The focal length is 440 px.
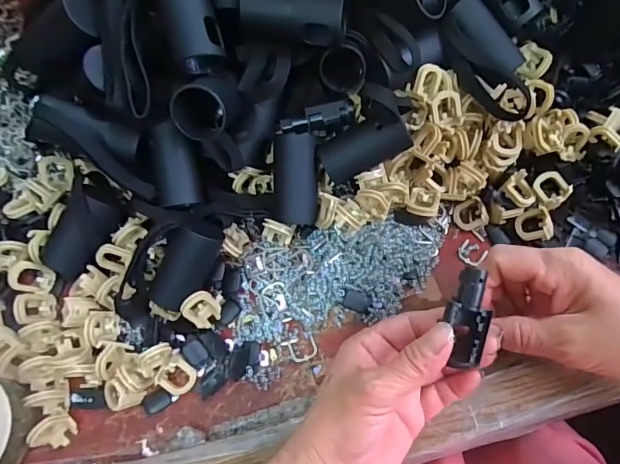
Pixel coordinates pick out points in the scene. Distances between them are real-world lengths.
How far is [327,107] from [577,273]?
19.7cm

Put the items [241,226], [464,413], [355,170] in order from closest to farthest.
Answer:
[464,413] → [355,170] → [241,226]

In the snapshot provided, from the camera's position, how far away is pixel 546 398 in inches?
10.21

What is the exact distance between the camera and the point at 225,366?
1.018 ft

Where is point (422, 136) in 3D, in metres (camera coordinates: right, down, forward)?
(0.082, -0.068, 0.316)

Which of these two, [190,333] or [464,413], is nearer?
[464,413]

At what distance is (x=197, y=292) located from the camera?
12.56 inches

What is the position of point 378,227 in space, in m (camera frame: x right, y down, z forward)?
(0.050, -0.003, 0.312)

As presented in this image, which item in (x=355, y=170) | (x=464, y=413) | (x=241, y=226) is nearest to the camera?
(x=464, y=413)

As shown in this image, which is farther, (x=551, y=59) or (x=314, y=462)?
(x=551, y=59)

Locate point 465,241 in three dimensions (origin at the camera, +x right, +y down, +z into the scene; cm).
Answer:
(11.7, 0.7, 31.8)

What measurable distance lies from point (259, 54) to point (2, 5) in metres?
0.322

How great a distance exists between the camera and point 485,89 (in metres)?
0.308

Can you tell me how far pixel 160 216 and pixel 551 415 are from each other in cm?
29.8

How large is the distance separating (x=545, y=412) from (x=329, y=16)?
277 mm

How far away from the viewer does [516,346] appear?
0.227 meters

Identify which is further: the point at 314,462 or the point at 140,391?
the point at 140,391

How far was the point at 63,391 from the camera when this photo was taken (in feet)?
1.042

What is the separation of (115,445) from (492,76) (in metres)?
0.362

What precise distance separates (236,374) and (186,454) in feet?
0.184

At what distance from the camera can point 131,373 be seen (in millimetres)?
307

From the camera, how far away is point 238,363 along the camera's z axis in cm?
30.8

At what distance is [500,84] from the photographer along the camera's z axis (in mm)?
309
